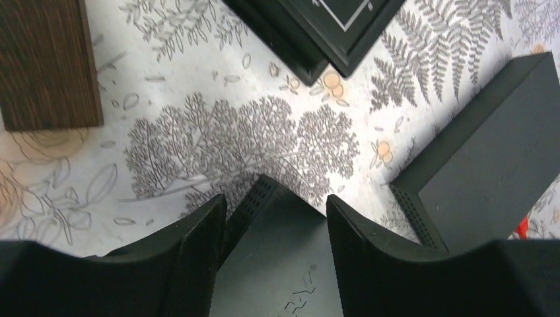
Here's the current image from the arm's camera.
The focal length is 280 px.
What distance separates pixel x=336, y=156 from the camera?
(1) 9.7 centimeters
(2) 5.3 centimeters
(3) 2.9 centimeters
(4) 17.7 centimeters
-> (4) 17.7 centimeters
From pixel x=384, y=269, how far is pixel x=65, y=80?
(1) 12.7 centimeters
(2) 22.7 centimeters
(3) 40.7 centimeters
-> (1) 12.7 centimeters
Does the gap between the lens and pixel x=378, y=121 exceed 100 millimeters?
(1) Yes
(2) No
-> (1) Yes
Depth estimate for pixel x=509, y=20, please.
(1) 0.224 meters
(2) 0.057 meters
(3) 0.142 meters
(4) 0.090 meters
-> (1) 0.224 meters
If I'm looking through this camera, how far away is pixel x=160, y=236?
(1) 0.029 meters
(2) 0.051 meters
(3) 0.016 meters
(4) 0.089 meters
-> (4) 0.089 meters
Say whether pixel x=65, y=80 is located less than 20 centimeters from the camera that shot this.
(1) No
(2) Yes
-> (2) Yes
